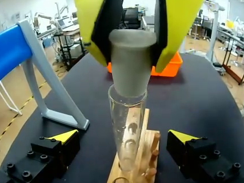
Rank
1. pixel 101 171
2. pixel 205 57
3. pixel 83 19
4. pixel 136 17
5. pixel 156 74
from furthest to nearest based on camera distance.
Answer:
1. pixel 136 17
2. pixel 205 57
3. pixel 156 74
4. pixel 101 171
5. pixel 83 19

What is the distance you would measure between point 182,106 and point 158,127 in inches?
4.07

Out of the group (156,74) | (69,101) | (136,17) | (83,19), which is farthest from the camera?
(136,17)

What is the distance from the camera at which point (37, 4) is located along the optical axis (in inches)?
120.69

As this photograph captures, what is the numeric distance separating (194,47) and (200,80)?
10.251 ft

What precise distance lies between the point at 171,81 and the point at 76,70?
1.315ft

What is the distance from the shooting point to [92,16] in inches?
2.47

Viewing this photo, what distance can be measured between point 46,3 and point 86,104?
5928 mm

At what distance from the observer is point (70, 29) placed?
5.632ft

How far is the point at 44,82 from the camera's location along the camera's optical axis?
1.93 m

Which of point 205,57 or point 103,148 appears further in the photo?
point 205,57

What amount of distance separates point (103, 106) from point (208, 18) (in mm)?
5303

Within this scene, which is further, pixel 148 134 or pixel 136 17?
pixel 136 17

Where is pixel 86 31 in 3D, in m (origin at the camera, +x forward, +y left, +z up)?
(0.066, 0.022, 0.037)

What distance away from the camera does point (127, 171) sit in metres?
0.13

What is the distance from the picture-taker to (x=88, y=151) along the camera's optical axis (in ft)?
0.78

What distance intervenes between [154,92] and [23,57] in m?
0.35

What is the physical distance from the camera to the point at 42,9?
3.38 meters

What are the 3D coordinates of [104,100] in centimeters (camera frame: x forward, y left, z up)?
(35.6, 5.0, -2.8)

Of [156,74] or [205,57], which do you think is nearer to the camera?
[156,74]

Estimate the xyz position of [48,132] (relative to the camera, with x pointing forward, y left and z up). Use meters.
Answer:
(0.272, 0.197, -0.112)

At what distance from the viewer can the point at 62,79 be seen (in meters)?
0.47

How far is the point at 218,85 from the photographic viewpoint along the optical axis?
1.204 ft
